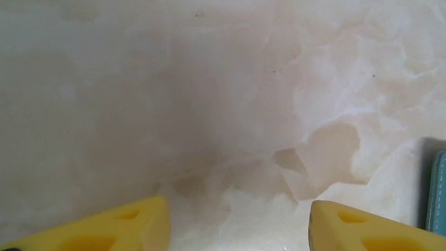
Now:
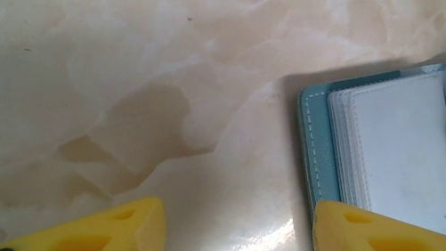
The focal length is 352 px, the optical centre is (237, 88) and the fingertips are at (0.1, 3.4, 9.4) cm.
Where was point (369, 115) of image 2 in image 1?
out of view
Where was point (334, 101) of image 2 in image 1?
out of view
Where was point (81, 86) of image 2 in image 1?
[299, 109]
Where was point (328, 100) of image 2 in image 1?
out of view
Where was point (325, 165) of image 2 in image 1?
[444, 219]
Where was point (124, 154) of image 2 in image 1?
[312, 169]
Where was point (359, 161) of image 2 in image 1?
out of view
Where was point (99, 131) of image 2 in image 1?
[302, 147]
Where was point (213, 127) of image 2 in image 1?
[370, 165]
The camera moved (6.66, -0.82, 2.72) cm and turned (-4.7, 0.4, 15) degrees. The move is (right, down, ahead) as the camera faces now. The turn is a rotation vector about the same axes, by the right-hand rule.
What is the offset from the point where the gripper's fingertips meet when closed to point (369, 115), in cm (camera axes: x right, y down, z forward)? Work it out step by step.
Same point in image 1: out of view, so can't triangulate
Depth ≈ 13.1 cm
Right of the camera = (x - centre x) * depth / focal length = (369 - 237) * 13.1 / 352 = 4.9 cm
Down from the camera = (y - centre y) * depth / focal length = (115 - 88) * 13.1 / 352 = 1.0 cm
From the fingertips = (right, down, depth) - fingertips = (4.9, 1.0, 13.1) - (0.1, 3.4, 9.4) = (4.8, -2.4, 3.7) cm
If I closed now, would that point be between the fingertips? no
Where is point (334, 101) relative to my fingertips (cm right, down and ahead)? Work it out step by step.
Same point in image 1: out of view, so can't triangulate
Depth ≈ 12.6 cm
Right of the camera = (x - centre x) * depth / focal length = (334 - 237) * 12.6 / 352 = 3.5 cm
Down from the camera = (y - centre y) * depth / focal length = (101 - 88) * 12.6 / 352 = 0.5 cm
From the fingertips = (right, down, depth) - fingertips = (3.5, 0.5, 12.6) - (0.1, 3.4, 9.4) = (3.4, -2.9, 3.2) cm
If I closed now, would that point be between the fingertips? no
